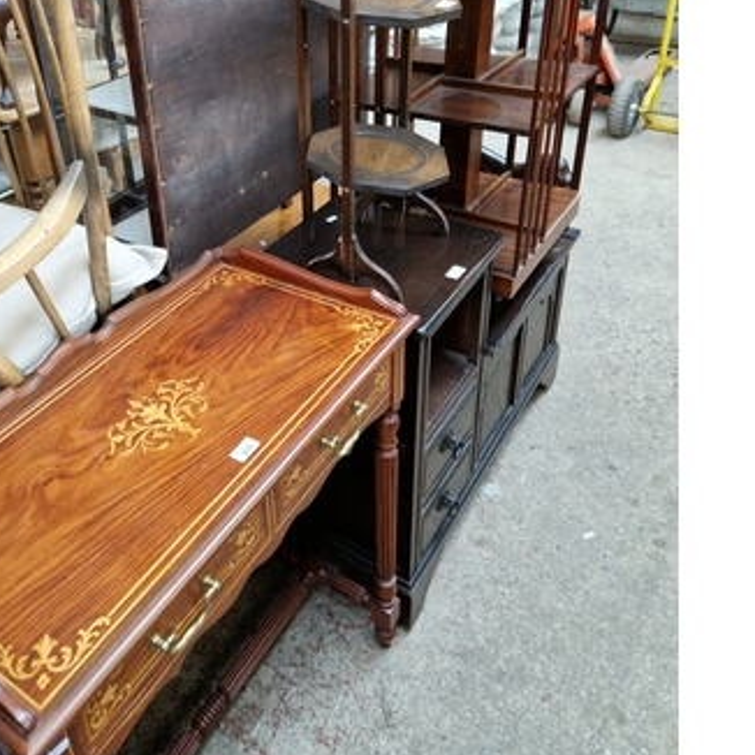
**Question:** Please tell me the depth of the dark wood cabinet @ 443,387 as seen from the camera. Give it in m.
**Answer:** about 1.47 metres

